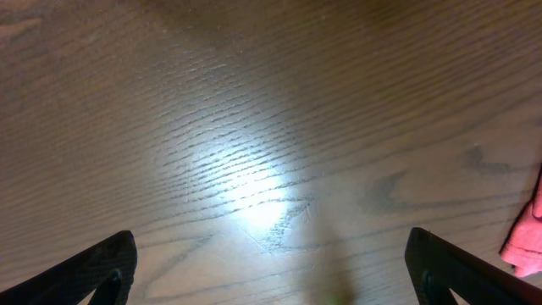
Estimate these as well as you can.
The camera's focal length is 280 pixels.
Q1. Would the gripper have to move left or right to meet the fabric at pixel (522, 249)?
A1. right

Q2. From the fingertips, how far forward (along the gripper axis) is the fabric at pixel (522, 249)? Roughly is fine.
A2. 112 mm

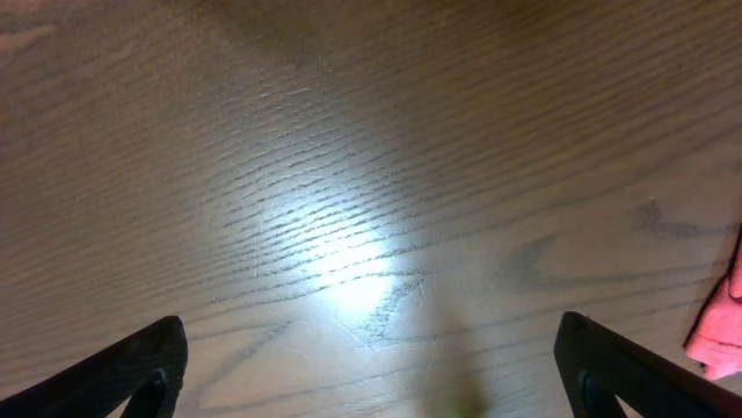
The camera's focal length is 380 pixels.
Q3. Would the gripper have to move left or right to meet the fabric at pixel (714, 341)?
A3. right

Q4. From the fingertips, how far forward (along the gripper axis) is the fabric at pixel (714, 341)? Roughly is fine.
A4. 112 mm

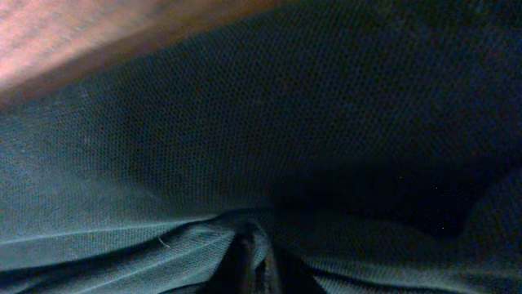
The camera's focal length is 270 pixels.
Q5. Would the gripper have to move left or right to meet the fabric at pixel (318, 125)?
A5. right

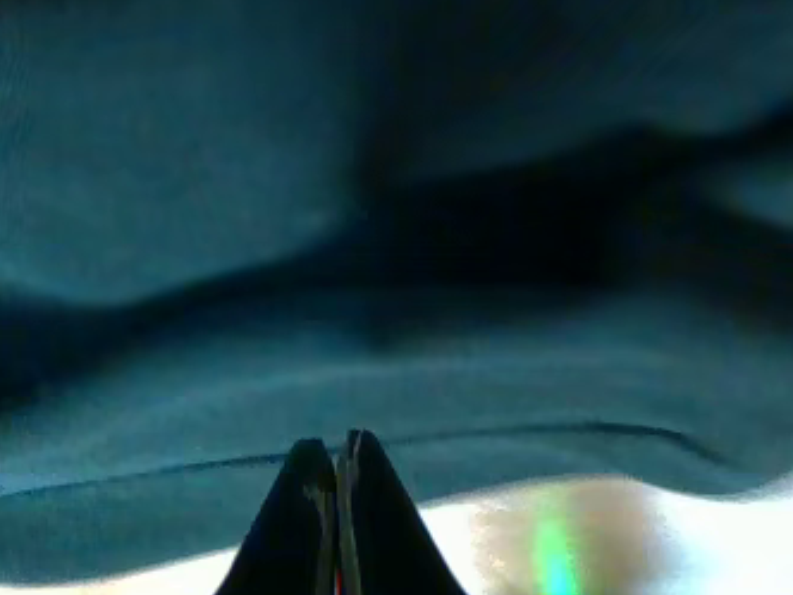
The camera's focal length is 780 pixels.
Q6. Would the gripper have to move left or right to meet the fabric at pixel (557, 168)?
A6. right

